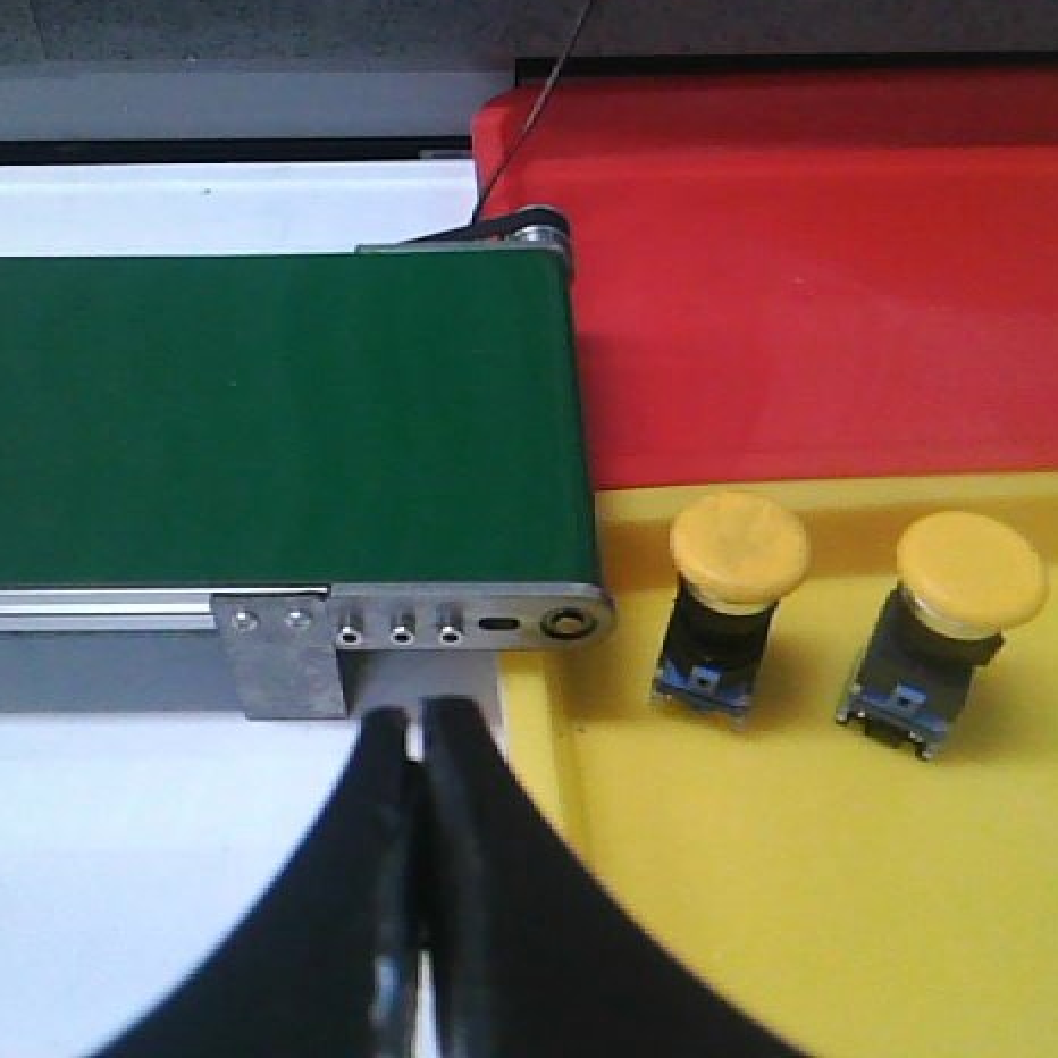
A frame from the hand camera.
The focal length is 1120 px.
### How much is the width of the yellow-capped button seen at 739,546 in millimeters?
~37 mm

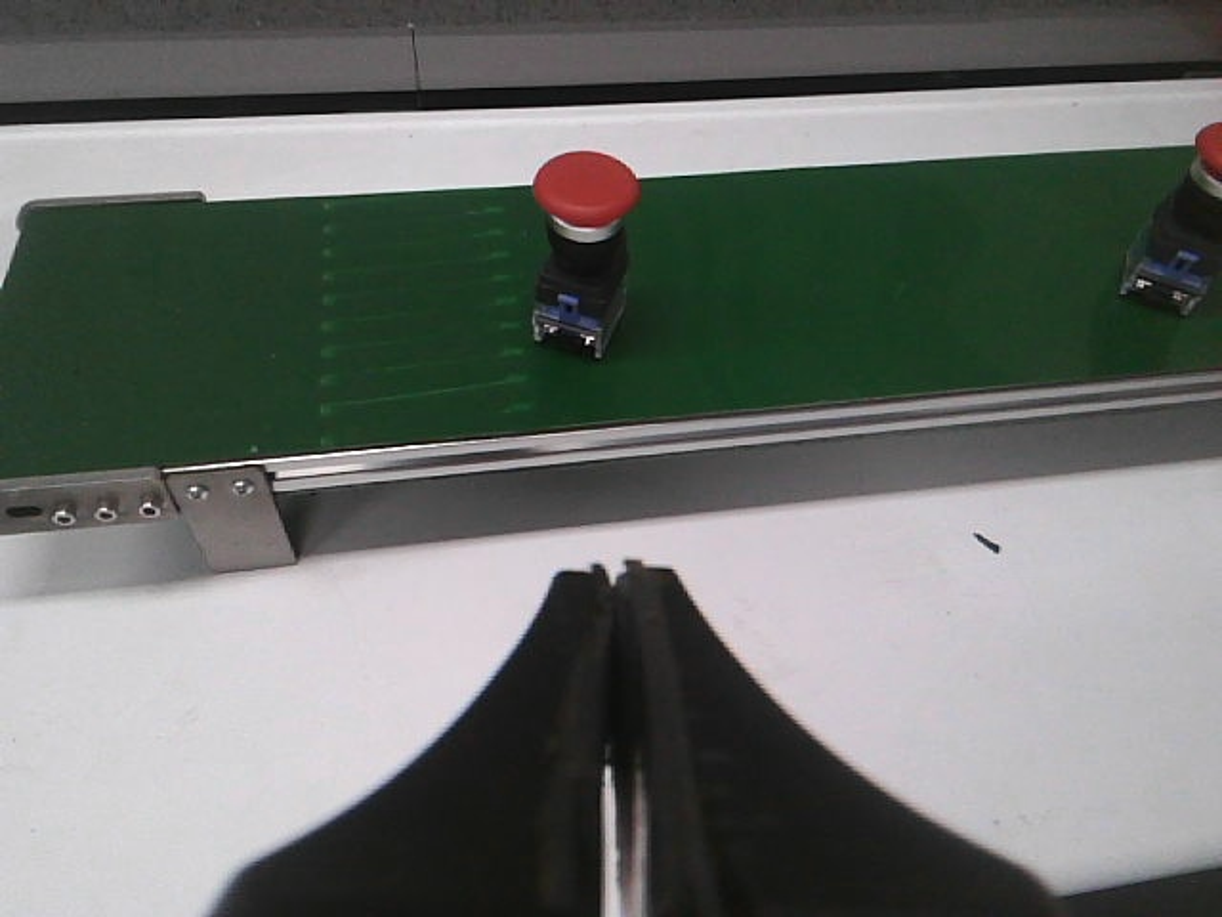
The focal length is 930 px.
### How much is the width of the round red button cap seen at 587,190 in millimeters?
~38 mm

